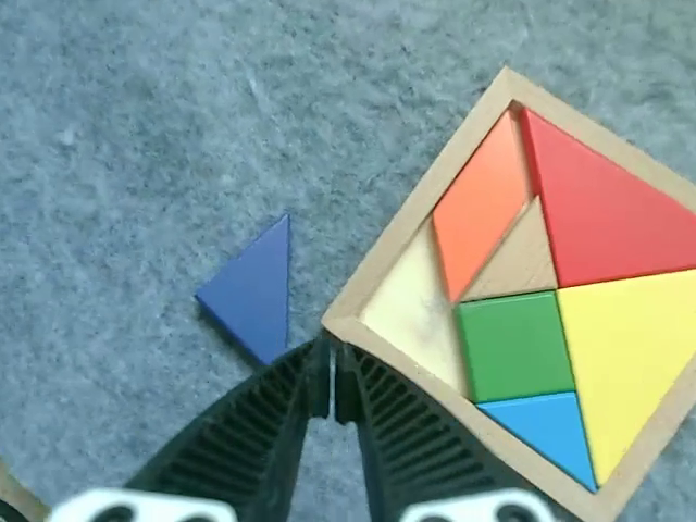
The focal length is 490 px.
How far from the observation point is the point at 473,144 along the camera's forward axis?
0.18m

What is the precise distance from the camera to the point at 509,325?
17.3 centimetres

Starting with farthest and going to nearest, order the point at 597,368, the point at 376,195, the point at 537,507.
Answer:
1. the point at 376,195
2. the point at 597,368
3. the point at 537,507

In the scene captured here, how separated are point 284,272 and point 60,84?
13.3cm

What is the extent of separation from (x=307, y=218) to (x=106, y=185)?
0.288 feet

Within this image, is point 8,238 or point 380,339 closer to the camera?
point 380,339

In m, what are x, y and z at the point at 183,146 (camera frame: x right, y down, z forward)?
(-0.074, -0.048, 0.205)

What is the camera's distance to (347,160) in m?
0.20

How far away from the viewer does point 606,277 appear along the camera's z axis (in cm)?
17.3

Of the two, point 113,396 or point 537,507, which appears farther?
point 113,396

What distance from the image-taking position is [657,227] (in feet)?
0.57

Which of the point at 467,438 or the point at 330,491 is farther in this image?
the point at 330,491

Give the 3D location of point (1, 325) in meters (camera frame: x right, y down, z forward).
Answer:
(-0.150, 0.027, 0.205)

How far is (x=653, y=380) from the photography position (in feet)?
0.55

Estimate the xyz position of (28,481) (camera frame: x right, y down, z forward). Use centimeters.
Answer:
(-13.2, 8.8, 19.4)

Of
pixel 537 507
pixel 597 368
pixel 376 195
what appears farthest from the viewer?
pixel 376 195

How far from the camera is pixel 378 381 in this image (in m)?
0.11

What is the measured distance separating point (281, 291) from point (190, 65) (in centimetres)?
10.5

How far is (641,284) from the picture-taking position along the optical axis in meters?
0.17

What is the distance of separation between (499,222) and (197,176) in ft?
0.40

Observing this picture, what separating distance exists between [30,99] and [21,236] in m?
0.06

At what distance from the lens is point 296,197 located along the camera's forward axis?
0.20m

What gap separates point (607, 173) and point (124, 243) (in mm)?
190
